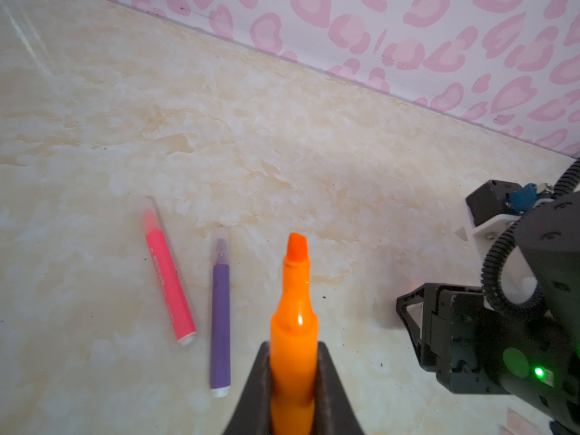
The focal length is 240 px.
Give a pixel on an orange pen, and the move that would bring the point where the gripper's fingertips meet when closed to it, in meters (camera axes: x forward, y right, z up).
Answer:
(295, 297), offset (-0.024, 0.002, 0.029)

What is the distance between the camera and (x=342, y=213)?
31.0 centimetres

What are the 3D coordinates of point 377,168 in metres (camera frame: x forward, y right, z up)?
(0.364, 0.130, 0.069)

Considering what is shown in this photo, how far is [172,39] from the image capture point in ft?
1.203

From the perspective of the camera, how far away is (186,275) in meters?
0.229

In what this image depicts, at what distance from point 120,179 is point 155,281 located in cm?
10.9

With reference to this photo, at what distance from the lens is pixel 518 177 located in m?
0.458

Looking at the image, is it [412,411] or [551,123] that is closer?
[412,411]

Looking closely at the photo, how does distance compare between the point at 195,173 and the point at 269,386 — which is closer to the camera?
the point at 269,386

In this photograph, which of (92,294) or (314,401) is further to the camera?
(92,294)

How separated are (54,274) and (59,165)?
10.5cm

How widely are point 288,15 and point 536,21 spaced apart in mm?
398

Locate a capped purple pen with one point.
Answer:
(220, 319)

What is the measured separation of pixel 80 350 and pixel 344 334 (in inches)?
8.73

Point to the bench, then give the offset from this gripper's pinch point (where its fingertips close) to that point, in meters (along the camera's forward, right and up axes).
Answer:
(291, 131), offset (0.255, 0.003, 0.166)

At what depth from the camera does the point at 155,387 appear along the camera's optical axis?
188 millimetres

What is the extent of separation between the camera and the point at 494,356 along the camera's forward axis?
162 millimetres

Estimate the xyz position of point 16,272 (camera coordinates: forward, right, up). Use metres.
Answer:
(0.195, -0.219, -0.041)

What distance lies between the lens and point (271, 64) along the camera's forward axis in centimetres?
40.5

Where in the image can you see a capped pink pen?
[168, 278]

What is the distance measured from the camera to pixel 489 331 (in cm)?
16.8
